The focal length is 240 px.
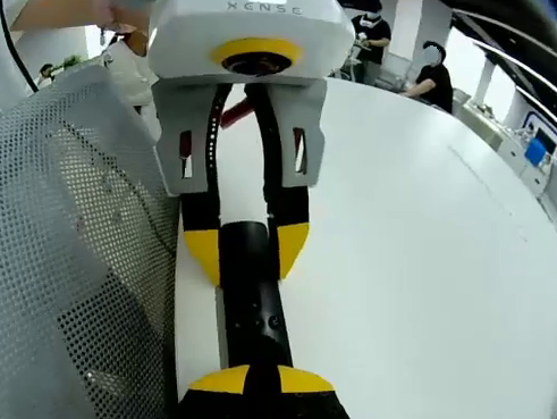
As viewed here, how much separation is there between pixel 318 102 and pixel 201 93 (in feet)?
0.200

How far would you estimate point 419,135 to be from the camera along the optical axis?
465mm

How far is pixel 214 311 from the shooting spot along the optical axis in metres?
0.141

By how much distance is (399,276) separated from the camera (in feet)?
0.592

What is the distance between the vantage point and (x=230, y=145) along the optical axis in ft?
0.962

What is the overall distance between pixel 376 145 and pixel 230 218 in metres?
0.278

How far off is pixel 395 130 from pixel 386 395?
0.477m

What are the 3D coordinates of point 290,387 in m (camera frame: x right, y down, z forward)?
(0.006, 0.064, 0.069)

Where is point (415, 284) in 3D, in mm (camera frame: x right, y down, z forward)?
(122, 60, 177)

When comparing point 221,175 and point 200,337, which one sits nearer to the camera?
point 200,337

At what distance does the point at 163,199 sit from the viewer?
211 mm

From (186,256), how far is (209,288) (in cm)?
3.4

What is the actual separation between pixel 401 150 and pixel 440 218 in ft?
0.535

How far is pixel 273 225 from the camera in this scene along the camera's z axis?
14.7 cm

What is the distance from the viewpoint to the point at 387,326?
14.7 centimetres

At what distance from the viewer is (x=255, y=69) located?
0.072 metres

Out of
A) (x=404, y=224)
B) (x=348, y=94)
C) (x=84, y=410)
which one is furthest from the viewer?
(x=348, y=94)

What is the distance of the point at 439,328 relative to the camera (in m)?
0.147

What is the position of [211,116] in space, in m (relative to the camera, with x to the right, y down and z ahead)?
(-0.033, -0.049, 0.113)

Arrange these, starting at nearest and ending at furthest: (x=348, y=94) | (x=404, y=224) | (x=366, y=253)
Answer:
(x=366, y=253) → (x=404, y=224) → (x=348, y=94)

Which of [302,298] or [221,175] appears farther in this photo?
[221,175]

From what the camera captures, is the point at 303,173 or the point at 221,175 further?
the point at 221,175

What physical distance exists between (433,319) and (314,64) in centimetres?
19.8
